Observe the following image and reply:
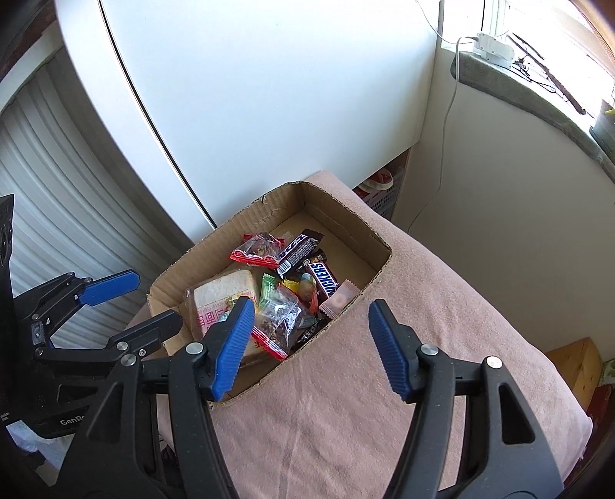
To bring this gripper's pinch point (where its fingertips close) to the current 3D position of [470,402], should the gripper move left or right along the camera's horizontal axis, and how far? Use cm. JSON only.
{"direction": "right", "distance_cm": 6.0}

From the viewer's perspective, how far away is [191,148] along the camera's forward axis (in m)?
0.230

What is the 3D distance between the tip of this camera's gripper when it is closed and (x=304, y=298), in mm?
130

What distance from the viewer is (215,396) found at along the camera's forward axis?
0.200 ft

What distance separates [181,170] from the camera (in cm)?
23.8

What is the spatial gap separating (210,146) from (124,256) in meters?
0.315

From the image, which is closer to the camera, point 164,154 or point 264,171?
point 164,154

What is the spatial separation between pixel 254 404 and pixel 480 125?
2.295ft

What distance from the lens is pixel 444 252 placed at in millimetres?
792

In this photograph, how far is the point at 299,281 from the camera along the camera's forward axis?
28.7cm

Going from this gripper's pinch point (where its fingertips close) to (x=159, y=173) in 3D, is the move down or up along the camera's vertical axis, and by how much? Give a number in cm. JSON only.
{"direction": "up", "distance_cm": 11.2}

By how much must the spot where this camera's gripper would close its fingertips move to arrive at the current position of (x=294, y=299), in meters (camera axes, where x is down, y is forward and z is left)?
(0.022, 0.111, 0.017)

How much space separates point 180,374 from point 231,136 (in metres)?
0.266

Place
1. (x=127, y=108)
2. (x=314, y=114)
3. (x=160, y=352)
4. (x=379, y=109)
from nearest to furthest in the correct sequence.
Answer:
(x=127, y=108) → (x=160, y=352) → (x=314, y=114) → (x=379, y=109)

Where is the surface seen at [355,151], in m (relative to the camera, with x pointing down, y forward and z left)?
(-0.188, 0.455, -0.094)

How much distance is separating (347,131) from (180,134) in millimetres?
293

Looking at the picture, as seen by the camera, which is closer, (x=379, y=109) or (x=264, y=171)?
(x=264, y=171)

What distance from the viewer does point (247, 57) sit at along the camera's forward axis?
19.4cm

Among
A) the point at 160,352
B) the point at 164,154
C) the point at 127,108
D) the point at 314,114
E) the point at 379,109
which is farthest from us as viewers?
the point at 379,109

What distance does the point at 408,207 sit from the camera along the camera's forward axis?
84.3 centimetres

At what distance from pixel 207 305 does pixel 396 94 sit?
51.8 cm

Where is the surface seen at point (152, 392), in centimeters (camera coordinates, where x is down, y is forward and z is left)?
(5.7, 6.1, 6.0)

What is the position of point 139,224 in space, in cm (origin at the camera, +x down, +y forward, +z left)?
(-3.4, 35.6, 31.7)

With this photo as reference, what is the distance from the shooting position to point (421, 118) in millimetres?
547

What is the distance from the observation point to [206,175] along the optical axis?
0.269m

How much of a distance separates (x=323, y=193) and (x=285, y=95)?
0.143m

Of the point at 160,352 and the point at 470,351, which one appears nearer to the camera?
the point at 470,351
